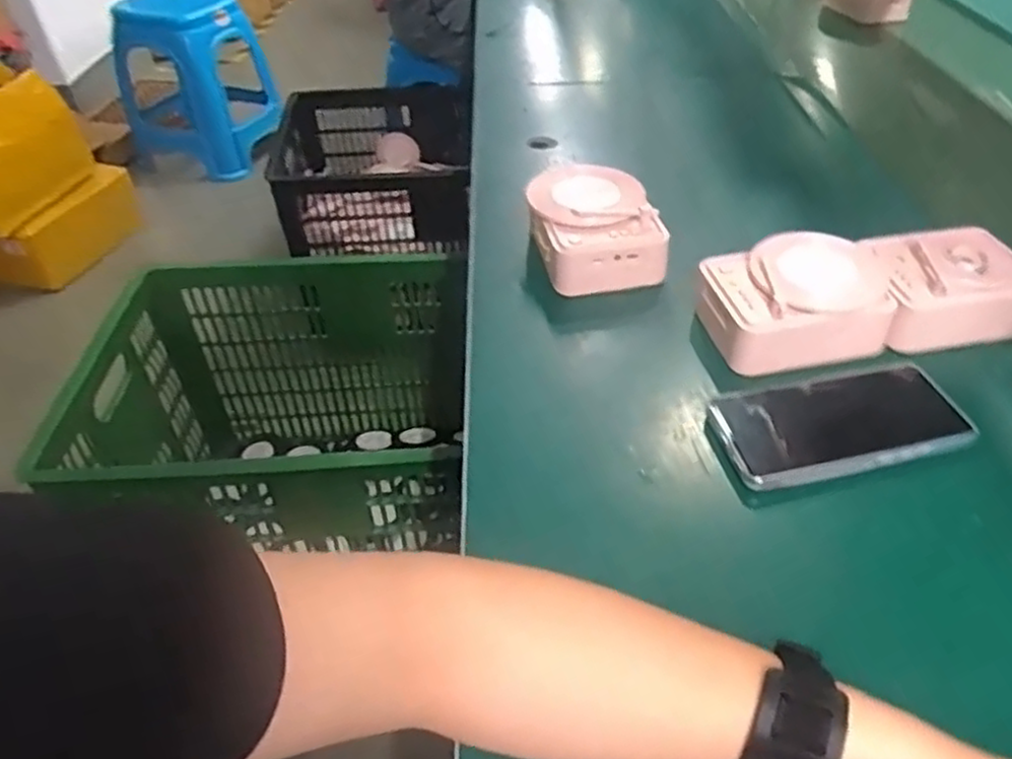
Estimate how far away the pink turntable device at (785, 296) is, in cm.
55.7
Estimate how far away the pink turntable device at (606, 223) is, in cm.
63.7
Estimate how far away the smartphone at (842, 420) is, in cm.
48.6
